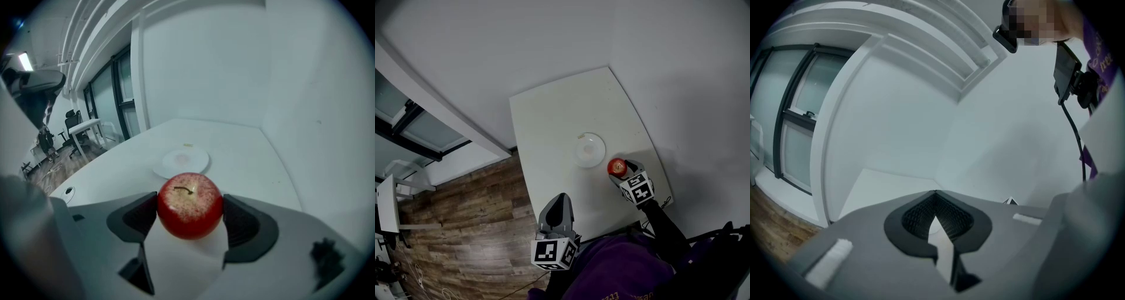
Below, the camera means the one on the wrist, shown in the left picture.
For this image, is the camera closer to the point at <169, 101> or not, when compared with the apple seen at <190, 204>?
No.
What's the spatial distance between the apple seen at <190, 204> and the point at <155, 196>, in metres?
About 0.035 metres apart.
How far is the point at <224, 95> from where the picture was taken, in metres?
0.477 metres from the camera.
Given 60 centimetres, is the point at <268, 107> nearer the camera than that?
Yes.
